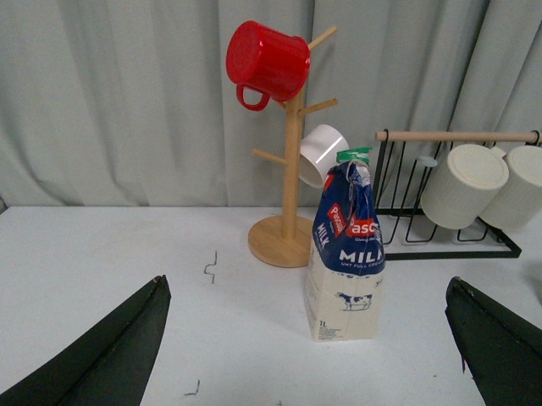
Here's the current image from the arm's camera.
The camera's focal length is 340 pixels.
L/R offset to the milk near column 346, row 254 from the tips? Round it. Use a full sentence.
The left-right offset of the milk near column 346, row 254 with respect to the end effector is 6 cm right.
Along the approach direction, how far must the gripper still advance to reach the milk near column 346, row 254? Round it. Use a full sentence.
For the fingertips to be even with the milk near column 346, row 254, the arm must advance 17 cm.
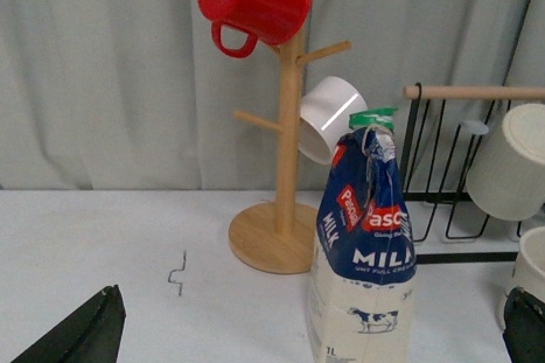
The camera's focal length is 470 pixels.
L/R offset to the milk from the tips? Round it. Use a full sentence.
The left-right offset of the milk with respect to the end effector is 6 cm right.
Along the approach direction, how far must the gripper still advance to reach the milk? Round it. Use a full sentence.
For the fingertips to be even with the milk, the arm must advance 17 cm.
